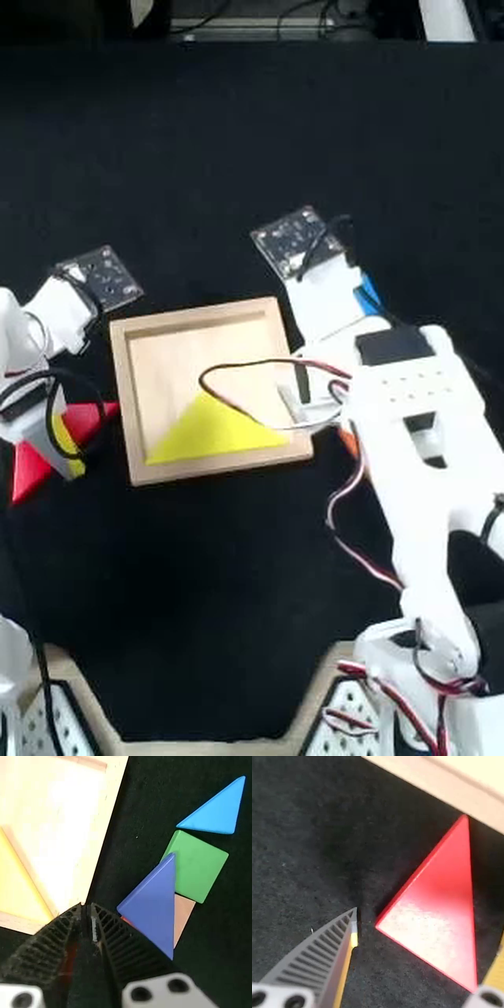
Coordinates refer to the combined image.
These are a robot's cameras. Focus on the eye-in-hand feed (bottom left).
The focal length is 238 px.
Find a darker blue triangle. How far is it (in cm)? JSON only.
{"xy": [151, 905], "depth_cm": 15.1}
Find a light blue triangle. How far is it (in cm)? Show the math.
Position in the image: (214, 808)
Endpoints: (209, 799), (234, 831)
Apparent size = sqrt((234 - 209)^2 + (831 - 799)^2) = 41 px
Actual size: about 2.5 cm
Distance = focal length * actual size / apparent size = 238 * 2.5 / 41 = 14.5 cm
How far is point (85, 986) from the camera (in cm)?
16.9
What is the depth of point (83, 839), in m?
0.150
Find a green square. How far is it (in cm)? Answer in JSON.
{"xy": [196, 864], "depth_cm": 15.2}
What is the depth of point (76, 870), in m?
0.153
